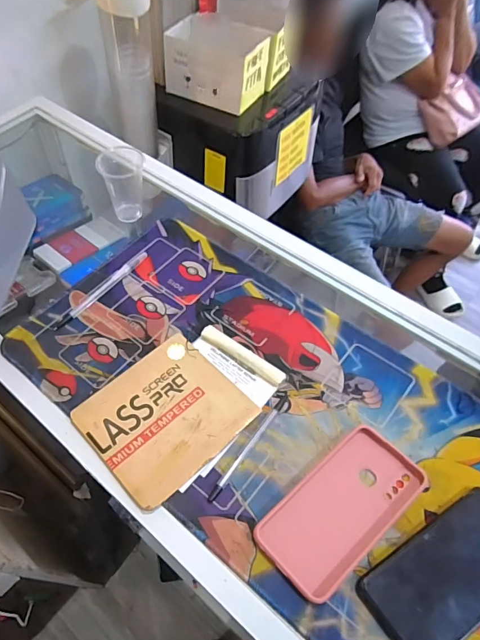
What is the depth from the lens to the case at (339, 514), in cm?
38.3
